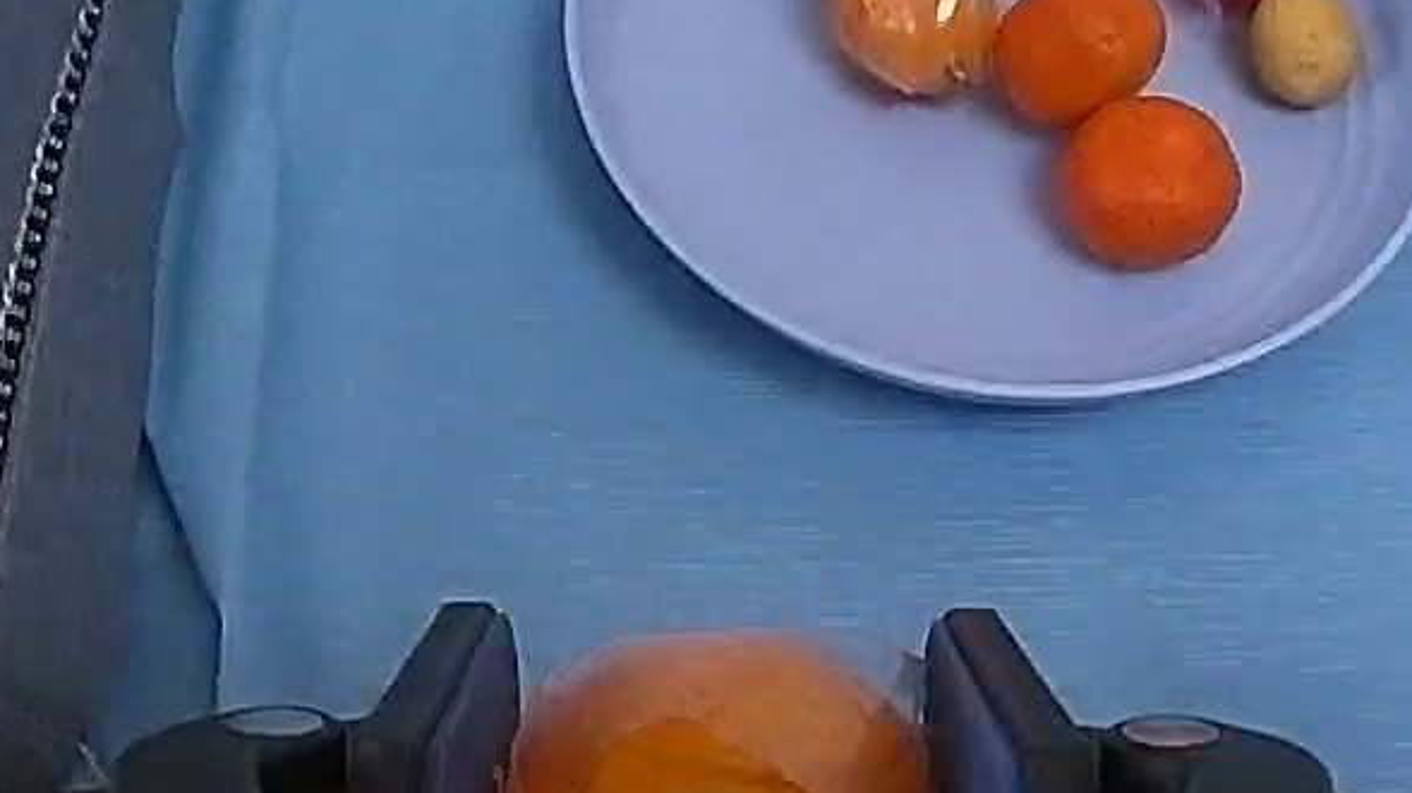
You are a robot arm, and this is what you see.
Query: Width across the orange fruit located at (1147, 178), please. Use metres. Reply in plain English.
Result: 0.039m
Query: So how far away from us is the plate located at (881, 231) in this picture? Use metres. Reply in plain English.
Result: The camera is 0.380m from the plate located at (881, 231).
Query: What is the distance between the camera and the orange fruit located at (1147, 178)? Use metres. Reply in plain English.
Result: 0.361m or so.
